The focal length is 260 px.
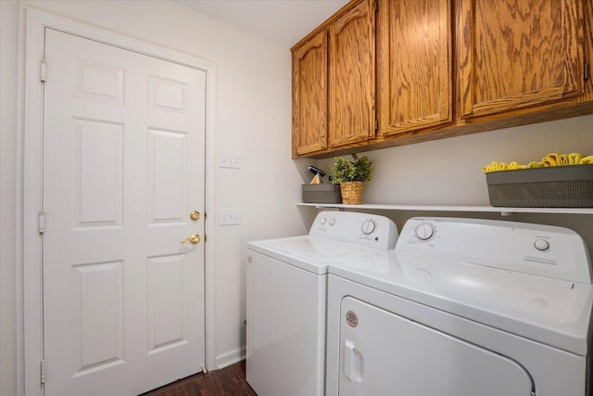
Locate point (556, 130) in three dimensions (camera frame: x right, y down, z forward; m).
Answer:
(1.13, -0.29, 1.14)

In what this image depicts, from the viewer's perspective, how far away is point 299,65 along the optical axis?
208cm

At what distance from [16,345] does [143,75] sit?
1.51 meters

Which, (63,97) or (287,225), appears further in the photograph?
(287,225)

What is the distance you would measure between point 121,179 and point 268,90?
119cm

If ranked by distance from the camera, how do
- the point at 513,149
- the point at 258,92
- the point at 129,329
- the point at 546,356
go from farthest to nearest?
the point at 258,92 > the point at 129,329 > the point at 513,149 > the point at 546,356

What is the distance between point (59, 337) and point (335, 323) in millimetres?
1408

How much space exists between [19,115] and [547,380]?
213cm

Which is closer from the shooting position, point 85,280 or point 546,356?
point 546,356

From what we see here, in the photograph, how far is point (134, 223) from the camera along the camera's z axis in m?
1.52

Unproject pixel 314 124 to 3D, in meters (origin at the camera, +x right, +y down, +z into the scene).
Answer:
(0.13, -0.54, 1.93)

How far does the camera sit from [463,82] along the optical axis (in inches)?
44.9

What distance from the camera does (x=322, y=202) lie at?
196cm

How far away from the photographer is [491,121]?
112 cm

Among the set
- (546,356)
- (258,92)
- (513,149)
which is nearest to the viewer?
(546,356)

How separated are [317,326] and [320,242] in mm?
619

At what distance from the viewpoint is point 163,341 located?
5.28 ft

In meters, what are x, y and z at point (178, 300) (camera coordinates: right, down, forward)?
(-0.75, 0.64, 1.65)

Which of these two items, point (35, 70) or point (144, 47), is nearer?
point (35, 70)

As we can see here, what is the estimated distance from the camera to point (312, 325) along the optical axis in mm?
1099

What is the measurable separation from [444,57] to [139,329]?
2.16 metres

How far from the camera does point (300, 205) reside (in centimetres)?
223

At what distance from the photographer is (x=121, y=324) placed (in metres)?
1.48
